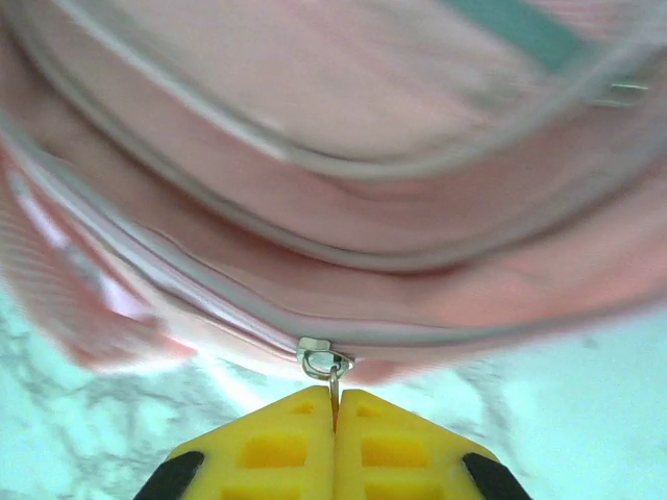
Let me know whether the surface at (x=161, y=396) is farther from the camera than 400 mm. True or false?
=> False
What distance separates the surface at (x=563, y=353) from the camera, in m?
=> 0.165 m, roughly.
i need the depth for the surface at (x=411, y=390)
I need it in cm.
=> Around 17.4 cm.
